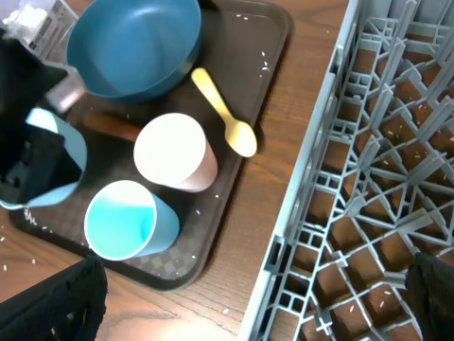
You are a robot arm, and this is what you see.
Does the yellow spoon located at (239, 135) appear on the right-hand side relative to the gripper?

No

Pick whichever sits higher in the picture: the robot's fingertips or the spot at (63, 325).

The robot's fingertips

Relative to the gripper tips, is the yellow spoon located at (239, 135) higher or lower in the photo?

Higher

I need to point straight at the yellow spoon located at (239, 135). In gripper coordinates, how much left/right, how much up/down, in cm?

1.5 centimetres left, 4.7 centimetres down

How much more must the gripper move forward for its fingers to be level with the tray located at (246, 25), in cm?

42.4 centimetres

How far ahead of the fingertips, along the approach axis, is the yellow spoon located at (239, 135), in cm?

28.3 centimetres

